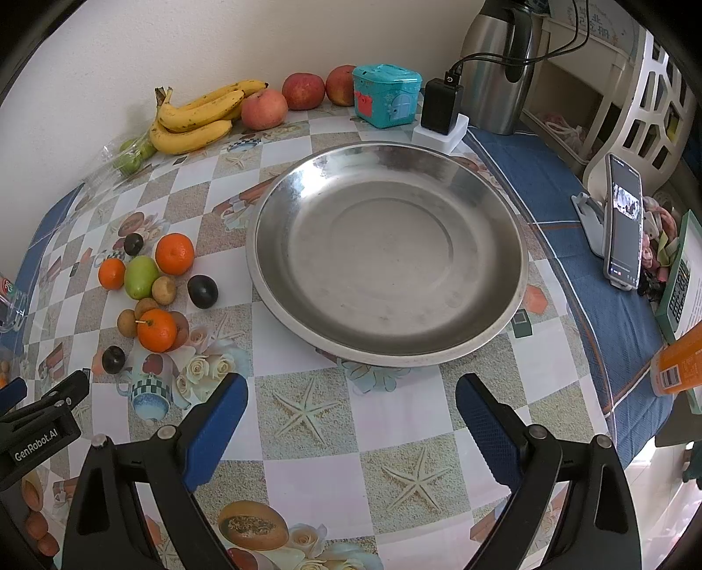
Prompt: So is the surface at <507, 96> further from the camera than 670 mm, would you say? Yes or no?
Response: no

Prompt: I want to know how far the surface at <208, 427> is from the camera.
Response: I'd say 72 mm.

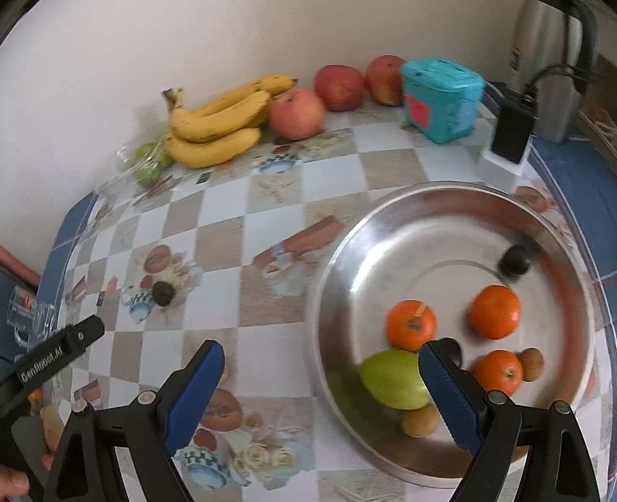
Prompt: So is the surface at <275, 96> further from the camera than 490 mm, would you say? Yes or no?
Response: no

Prompt: I want to know how far the surface at <420, 403> is from the camera.
Response: I'd say 129 mm.

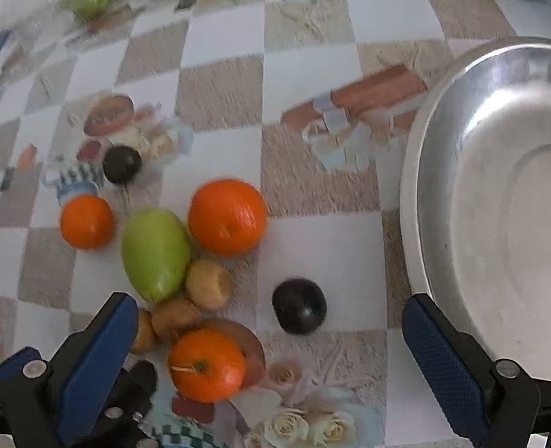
Prompt: So is the surface at <161, 105> further from the camera than 100 mm, would you say? Yes or no?
Response: yes

Prompt: I want to know how far the surface at <17, 242> is from the camera.
Response: I'd say 233 mm.

